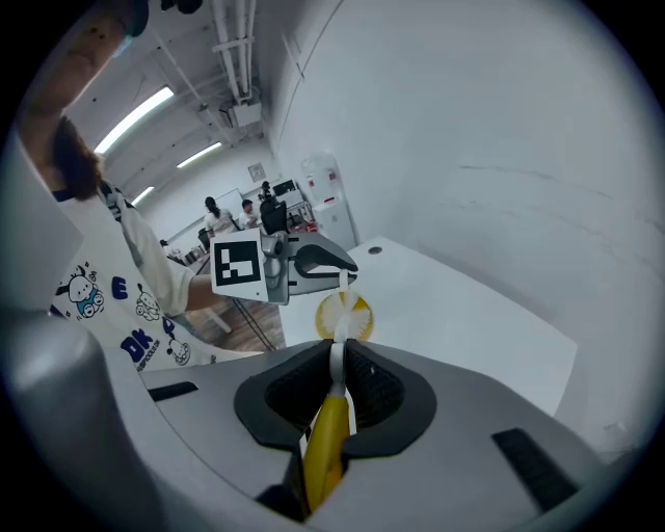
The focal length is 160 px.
The camera sees pixel [434, 310] at a depth of 39 centimeters.
Comparing pixel [428, 136] and pixel [273, 326], the more distant object is pixel [273, 326].
Measured in 3D, the distance from pixel [239, 285] to pixel [434, 310] is 46 centimeters.
Seen from the camera, of pixel [239, 285] and pixel [453, 303] the further one is pixel [453, 303].
The estimated depth of pixel [324, 180] from the camera is 137 centimeters.
Looking through the camera, pixel [472, 271] is about 61 centimeters away.
